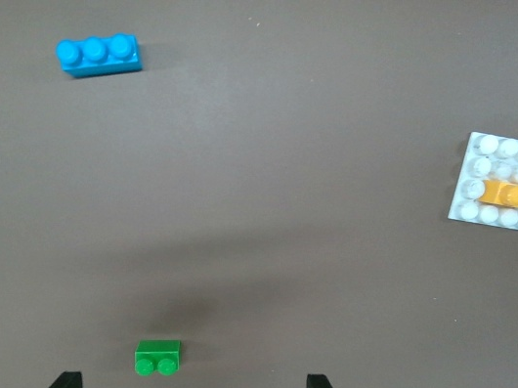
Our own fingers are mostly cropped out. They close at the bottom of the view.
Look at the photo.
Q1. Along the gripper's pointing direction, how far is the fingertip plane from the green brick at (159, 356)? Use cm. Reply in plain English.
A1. The approach-axis offset between the TCP and the green brick at (159, 356) is 36.6 cm.

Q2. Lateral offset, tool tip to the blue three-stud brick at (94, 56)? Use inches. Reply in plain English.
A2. The side offset from the fingertips to the blue three-stud brick at (94, 56) works out to 5.5 in to the left.

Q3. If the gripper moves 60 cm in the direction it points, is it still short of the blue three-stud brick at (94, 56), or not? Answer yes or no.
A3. No.

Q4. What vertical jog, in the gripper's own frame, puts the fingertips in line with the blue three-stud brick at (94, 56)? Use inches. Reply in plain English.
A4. The TCP, moving up or down in the gripper's own frame to center on the blue three-stud brick at (94, 56), needs to go 10.0 in up.

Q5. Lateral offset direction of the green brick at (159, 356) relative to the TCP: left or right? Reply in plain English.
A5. In this image, the green brick at (159, 356) sits on the gripper's left.

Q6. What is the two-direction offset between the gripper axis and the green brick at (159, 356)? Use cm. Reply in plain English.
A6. The alignment correction needed for the green brick at (159, 356) in the gripper's own frame is 7.6 cm to the left and 13.8 cm down.

